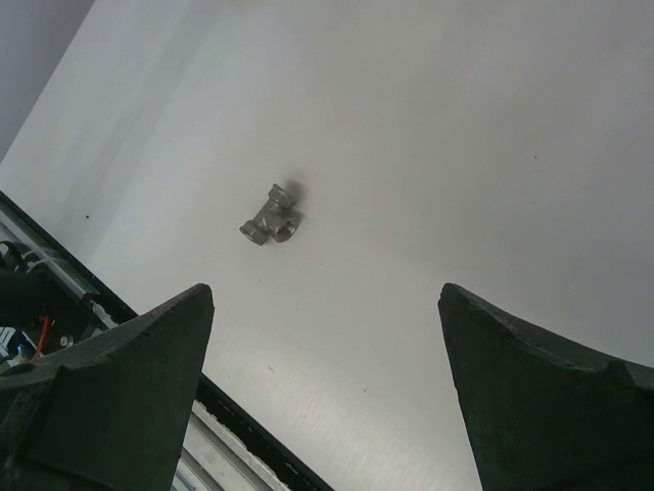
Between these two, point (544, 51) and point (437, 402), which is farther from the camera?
point (544, 51)

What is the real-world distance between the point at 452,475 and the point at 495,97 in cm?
28.6

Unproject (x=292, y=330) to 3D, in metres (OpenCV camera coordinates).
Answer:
(-0.032, 0.073, 0.342)

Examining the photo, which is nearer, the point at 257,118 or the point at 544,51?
the point at 544,51

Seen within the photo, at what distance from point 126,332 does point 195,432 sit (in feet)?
1.000

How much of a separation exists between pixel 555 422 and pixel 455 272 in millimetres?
234

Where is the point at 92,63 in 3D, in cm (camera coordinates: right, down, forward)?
(-33.2, -25.4, 55.2)

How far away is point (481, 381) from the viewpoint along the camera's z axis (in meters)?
0.109

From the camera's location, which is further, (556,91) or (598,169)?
(556,91)

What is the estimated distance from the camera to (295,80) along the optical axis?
405 mm

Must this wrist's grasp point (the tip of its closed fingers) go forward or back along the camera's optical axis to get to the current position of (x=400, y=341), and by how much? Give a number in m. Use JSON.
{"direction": "forward", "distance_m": 0.156}

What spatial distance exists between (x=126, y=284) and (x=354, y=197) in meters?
0.268

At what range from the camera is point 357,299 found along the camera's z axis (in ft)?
1.072

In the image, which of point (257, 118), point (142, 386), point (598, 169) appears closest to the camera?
point (142, 386)

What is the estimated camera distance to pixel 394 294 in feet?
1.036

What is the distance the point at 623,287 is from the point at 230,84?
408mm

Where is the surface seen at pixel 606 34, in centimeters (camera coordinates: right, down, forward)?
(20.9, -16.0, 30.0)

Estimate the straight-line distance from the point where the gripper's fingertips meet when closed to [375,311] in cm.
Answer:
17.7

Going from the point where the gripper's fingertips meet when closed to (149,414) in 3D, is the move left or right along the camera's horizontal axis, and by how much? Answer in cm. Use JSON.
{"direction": "left", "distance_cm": 4.2}

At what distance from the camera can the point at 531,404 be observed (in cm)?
8.3

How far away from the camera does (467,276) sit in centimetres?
29.8

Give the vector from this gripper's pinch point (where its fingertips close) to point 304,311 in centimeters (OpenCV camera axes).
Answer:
(-2.1, 3.9, 19.2)

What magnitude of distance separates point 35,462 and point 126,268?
0.414 m

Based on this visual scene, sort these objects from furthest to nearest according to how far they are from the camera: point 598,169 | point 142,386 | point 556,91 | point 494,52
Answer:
1. point 494,52
2. point 556,91
3. point 598,169
4. point 142,386

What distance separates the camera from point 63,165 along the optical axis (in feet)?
1.719

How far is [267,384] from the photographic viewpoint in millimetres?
340

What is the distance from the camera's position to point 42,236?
509 mm
